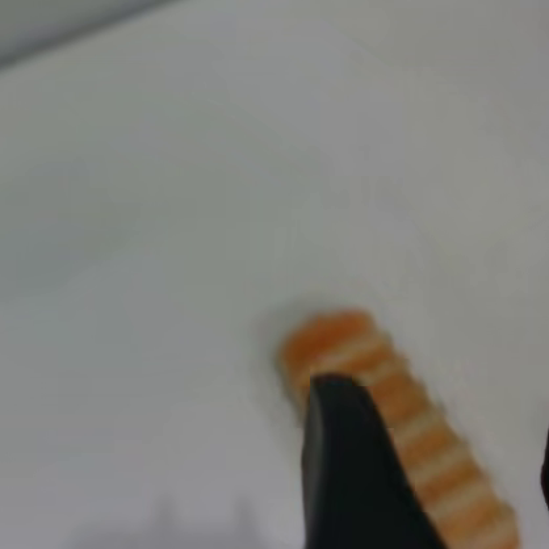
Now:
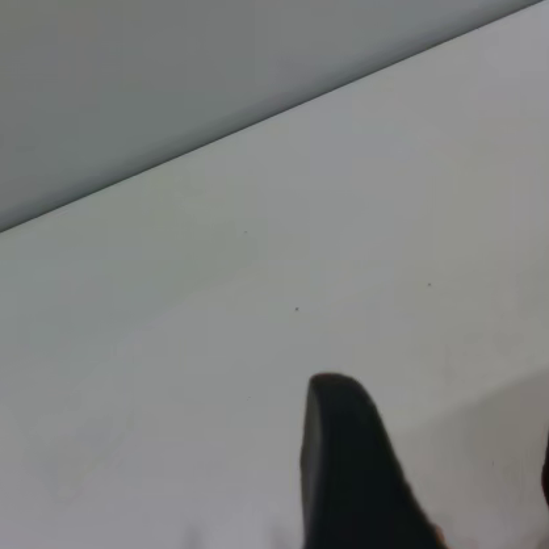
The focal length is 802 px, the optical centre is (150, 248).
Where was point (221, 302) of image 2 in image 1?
[194, 137]
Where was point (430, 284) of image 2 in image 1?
[379, 123]
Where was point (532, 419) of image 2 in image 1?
[457, 234]
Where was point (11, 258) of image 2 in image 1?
[5, 96]
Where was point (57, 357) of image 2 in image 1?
[47, 181]
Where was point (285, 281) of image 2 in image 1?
[252, 120]
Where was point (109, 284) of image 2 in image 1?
[95, 120]
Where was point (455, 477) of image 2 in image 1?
[388, 279]
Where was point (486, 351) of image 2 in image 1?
[423, 179]
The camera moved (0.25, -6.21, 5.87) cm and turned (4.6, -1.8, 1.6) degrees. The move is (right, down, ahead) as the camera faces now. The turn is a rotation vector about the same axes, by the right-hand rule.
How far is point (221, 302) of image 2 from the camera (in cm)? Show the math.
In image 1: (194, 137)
Lens distortion: small
Without the rotation = (194, 137) rotated by (-4.6, 1.8, -1.6) degrees = (217, 200)
Shift in y = 200 - 302 = -102 px
Pixels from centre = 200 - 248 = -48 px
Depth = (focal length · move down - pixels from centre · move ahead) / shift = (802 · (-6.21) - (-48) · 5.87) / (-102) = (-4980.42 - (-281.76)) / (-102) = -4698.66 / (-102) = 46.1 cm
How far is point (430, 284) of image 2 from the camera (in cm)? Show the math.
In image 1: (379, 123)
Lens distortion: small
Without the rotation = (379, 123) rotated by (-4.6, 1.8, -1.6) degrees = (401, 181)
Shift in y = 181 - 284 = -103 px
Pixels from centre = 181 - 248 = -67 px
Depth = (focal length · move down - pixels from centre · move ahead) / shift = (802 · (-6.21) - (-67) · 5.87) / (-103) = (-4980.42 - (-393.29)) / (-103) = -4587.13 / (-103) = 44.5 cm
